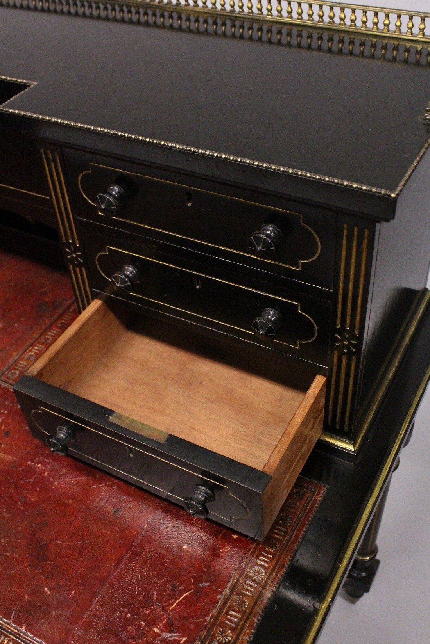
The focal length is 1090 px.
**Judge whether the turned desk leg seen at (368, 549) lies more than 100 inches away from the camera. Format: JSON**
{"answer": false}

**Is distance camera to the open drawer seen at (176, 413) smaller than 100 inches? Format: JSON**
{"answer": true}

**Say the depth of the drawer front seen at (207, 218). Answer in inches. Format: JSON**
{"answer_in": 39.1}

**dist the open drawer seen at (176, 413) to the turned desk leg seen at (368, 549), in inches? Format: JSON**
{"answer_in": 15.4}

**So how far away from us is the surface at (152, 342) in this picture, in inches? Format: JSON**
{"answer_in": 47.3}

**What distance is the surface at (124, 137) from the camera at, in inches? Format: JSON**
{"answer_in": 37.8}

